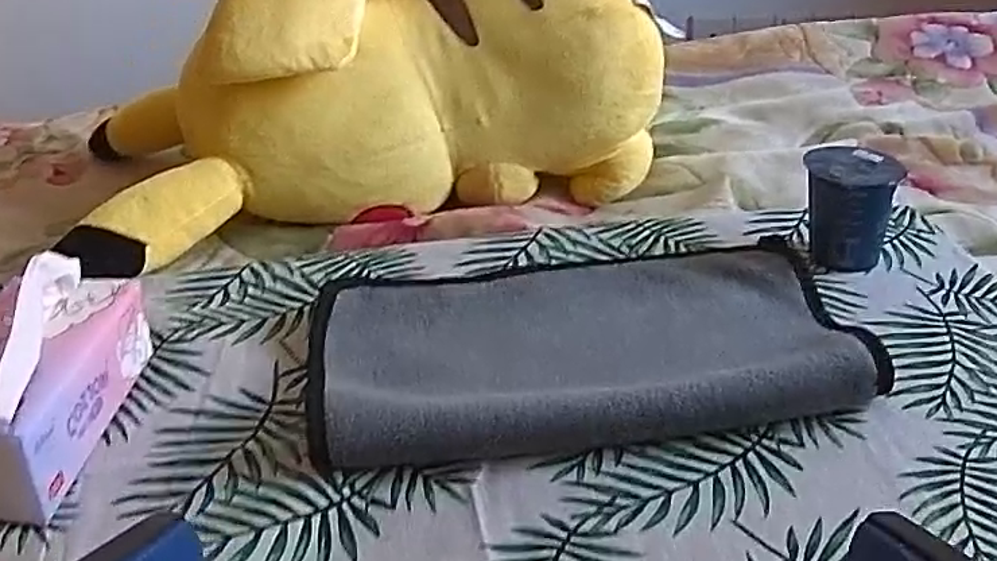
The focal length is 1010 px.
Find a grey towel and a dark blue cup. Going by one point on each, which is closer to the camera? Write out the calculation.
Grey towel: at (540, 363), depth ≈ 52.8 cm
Dark blue cup: at (848, 180), depth ≈ 61.0 cm
Compare the depths: 52.8 < 61.0
Closer to the camera: grey towel
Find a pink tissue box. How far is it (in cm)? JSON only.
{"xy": [10, 472], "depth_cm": 41.4}
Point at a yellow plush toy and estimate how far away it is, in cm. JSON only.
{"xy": [361, 70], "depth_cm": 72.2}
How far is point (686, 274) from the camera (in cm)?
62.3
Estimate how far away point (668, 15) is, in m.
1.825
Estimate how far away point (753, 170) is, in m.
0.829
